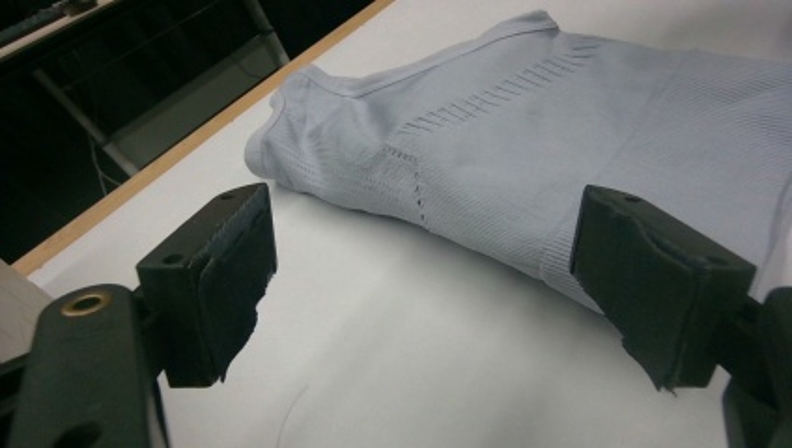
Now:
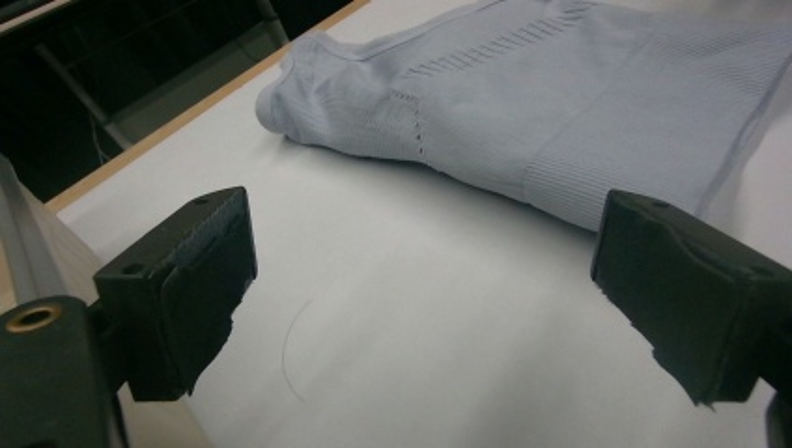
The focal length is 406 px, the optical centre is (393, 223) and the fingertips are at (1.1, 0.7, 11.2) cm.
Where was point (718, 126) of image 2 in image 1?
[756, 187]
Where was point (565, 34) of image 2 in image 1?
[575, 75]
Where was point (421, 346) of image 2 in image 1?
out of view
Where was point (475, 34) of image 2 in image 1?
[477, 77]
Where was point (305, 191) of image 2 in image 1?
[299, 248]
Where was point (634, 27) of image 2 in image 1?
[651, 67]
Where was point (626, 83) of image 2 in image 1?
[648, 135]
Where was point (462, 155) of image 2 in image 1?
[468, 229]
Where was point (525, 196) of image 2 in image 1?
[539, 276]
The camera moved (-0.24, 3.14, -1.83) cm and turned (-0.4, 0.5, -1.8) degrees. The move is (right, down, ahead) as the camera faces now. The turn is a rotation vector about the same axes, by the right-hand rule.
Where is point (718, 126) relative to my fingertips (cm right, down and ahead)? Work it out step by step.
In image 1: (756, 187)
Lens distortion: small
Without the rotation = (756, 187) rotated by (0.4, -0.5, 1.8) degrees = (751, 196)
Disparity in y = 196 - 126 = 70 px
Pixels from centre = 196 - 223 = -27 px
Depth = (focal length · move down - pixels from centre · move ahead) / disparity = (406 · 3.14 - (-27) · (-1.83)) / 70 = (1274.84 - 49.41) / 70 = 1225.43 / 70 = 17.5 cm
Right of the camera ≈ 14.2 cm
Down from the camera ≈ -4.2 cm
From the fingertips = (right, down, depth) - fingertips = (14.2, -4.2, 17.5) - (1.1, 0.7, 11.2) = (13.1, -4.9, 6.3) cm
Would the fingertips close on that exact spot? no
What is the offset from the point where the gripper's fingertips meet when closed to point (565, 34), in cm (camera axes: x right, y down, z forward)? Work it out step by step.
In image 1: (575, 75)
Lens distortion: small
Without the rotation = (575, 75) rotated by (0.4, -0.5, 1.8) degrees = (576, 78)
Disparity in y = 78 - 34 = 44 px
Pixels from centre = 78 - 223 = -145 px
Depth = (focal length · move down - pixels from centre · move ahead) / disparity = (406 · 3.14 - (-145) · (-1.83)) / 44 = (1274.84 - 265.35) / 44 = 1009.49 / 44 = 22.9 cm
Right of the camera ≈ 9.8 cm
Down from the camera ≈ -10.8 cm
From the fingertips = (right, down, depth) - fingertips = (9.8, -10.8, 22.9) - (1.1, 0.7, 11.2) = (8.7, -11.5, 11.7) cm
Would the fingertips close on that exact spot? no
